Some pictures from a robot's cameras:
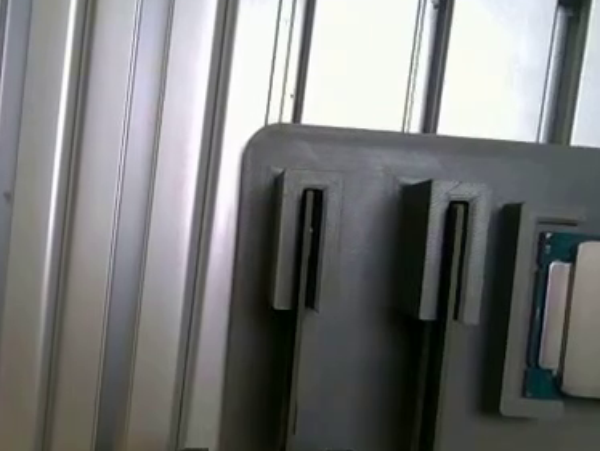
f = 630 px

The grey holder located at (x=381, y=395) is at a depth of 7.1 inches.
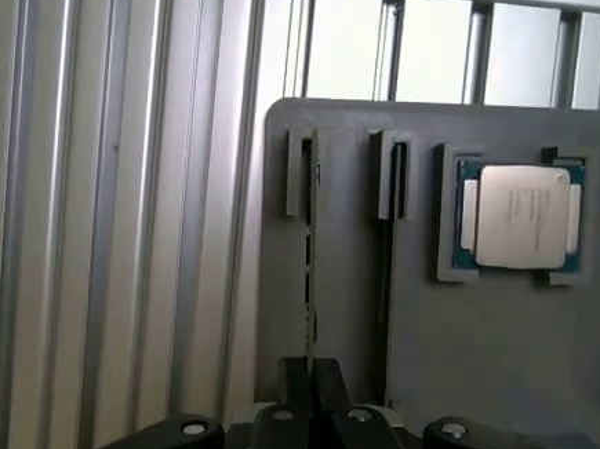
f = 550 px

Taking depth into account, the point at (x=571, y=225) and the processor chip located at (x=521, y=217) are 0.9 inches apart.
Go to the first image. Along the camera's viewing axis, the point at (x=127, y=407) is 7.0 inches out.
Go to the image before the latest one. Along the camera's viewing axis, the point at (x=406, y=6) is 7.6 inches out.
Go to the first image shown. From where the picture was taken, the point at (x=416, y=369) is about 7.1 inches away.
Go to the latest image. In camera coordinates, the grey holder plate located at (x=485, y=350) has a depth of 9.6 inches.
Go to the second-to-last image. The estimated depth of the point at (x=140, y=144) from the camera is 7.1 inches.
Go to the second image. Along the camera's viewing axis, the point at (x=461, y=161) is 8.9 inches out.
